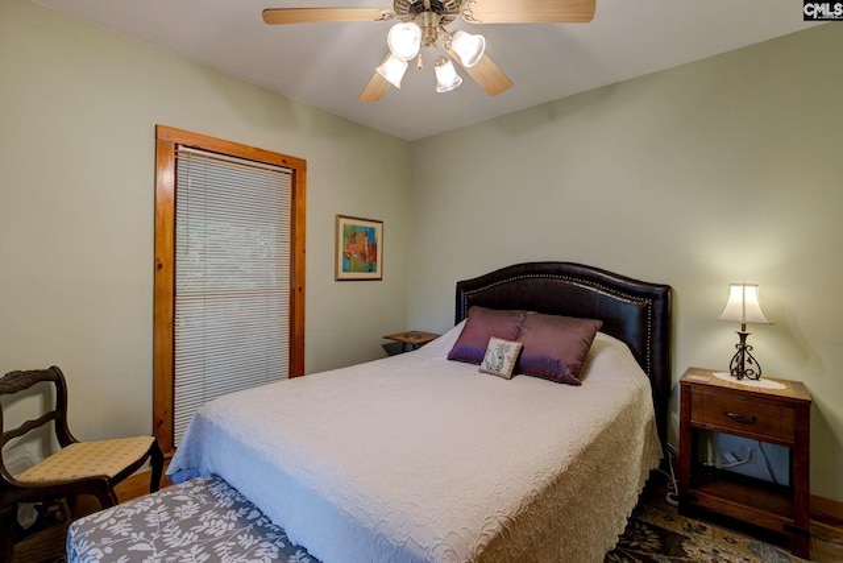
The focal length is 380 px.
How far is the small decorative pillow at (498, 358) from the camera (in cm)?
235.4
